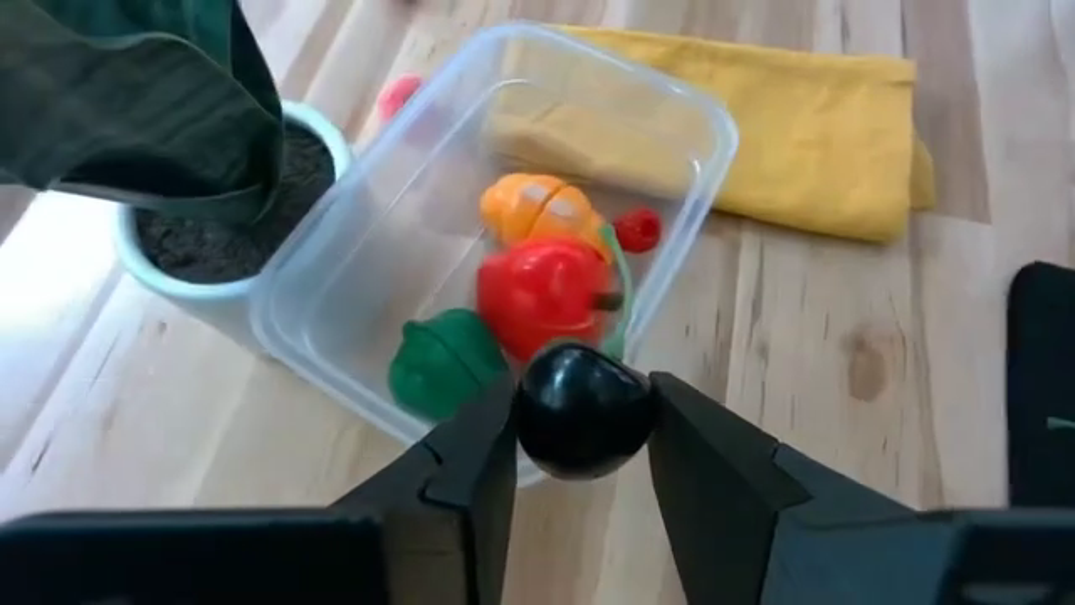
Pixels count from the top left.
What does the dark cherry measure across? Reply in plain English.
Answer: I'd say 2.4 cm.
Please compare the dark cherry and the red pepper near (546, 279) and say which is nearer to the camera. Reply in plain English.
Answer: The dark cherry, I think.
